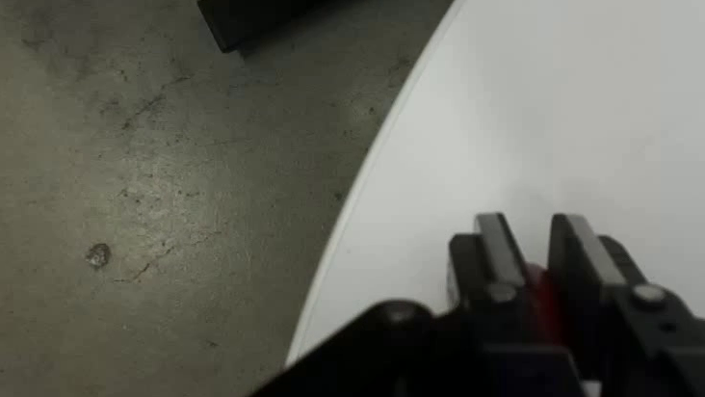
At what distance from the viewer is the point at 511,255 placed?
145 millimetres

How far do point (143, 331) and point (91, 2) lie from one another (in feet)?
1.41

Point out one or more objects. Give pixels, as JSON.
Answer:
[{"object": "handle", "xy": [549, 307]}]

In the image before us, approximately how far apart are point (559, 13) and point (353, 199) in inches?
3.21

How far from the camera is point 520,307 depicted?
124 mm

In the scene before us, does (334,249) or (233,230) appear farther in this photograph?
(233,230)

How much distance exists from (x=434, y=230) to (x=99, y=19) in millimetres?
837

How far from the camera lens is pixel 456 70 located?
20.3cm

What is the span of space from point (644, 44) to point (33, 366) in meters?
0.92

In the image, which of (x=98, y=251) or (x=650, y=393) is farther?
(x=98, y=251)

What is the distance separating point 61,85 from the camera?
92.9cm

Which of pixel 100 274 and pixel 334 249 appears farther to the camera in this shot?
pixel 100 274

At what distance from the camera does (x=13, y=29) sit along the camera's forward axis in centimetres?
92.6

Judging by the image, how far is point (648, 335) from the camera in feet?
0.38

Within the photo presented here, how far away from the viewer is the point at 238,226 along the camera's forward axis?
0.94m

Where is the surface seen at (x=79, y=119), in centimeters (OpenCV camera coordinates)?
(-34.9, -10.1, 93.1)

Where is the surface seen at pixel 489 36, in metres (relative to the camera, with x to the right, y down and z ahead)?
(0.040, -0.048, 0.204)

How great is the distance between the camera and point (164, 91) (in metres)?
0.93
